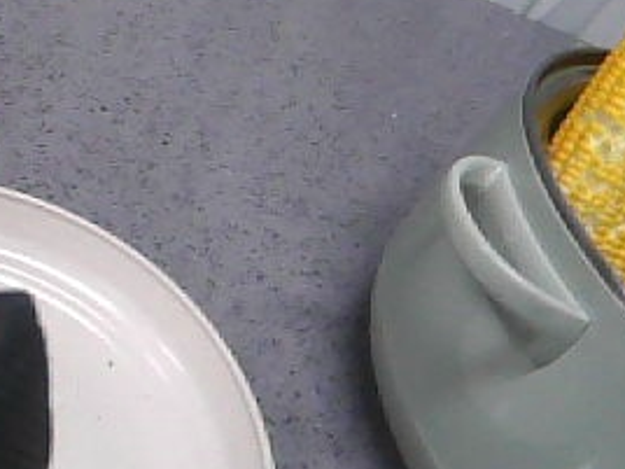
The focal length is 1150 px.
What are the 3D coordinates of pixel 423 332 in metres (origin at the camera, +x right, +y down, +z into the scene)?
(0.041, 0.035, 0.433)

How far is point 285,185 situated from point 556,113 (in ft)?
0.491

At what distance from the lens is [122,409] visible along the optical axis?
408mm

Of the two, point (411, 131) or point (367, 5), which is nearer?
point (411, 131)

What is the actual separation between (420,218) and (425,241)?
0.68 inches

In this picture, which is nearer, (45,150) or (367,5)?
(45,150)

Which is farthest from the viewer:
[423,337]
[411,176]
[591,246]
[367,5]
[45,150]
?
[367,5]

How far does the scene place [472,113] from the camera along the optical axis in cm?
70.3

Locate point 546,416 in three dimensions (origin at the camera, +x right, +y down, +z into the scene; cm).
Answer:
(7.7, 5.9, 38.9)

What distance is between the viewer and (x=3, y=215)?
0.419 metres

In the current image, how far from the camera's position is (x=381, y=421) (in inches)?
18.91

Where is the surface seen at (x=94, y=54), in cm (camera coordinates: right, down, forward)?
(-10.5, -8.6, 55.5)

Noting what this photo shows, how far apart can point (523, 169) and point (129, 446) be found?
0.532 feet

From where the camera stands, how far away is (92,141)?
1.668ft

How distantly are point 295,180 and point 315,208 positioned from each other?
19 millimetres

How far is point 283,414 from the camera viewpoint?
1.494 ft

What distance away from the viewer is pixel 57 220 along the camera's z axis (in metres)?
0.426

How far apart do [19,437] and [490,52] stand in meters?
0.706

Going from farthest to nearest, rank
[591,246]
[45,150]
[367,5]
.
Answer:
[367,5], [45,150], [591,246]

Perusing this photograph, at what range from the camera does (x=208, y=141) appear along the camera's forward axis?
0.551m

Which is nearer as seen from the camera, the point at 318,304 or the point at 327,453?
the point at 327,453

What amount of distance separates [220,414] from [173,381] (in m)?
0.021

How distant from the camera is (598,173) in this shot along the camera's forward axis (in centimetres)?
42.3
